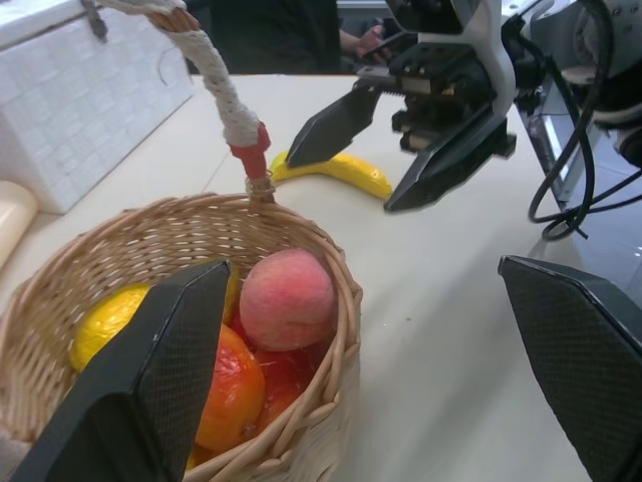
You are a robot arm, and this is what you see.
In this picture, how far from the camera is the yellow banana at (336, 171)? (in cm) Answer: ~45.3 centimetres.
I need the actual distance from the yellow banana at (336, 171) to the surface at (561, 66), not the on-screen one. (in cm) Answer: ~24.6 centimetres.
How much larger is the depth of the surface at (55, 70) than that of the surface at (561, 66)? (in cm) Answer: ~19.8 centimetres.
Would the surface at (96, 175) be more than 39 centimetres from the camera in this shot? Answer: Yes.
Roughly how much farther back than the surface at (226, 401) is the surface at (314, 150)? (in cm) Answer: ~4.3 centimetres.
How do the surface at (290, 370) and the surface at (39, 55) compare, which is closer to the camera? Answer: The surface at (290, 370).
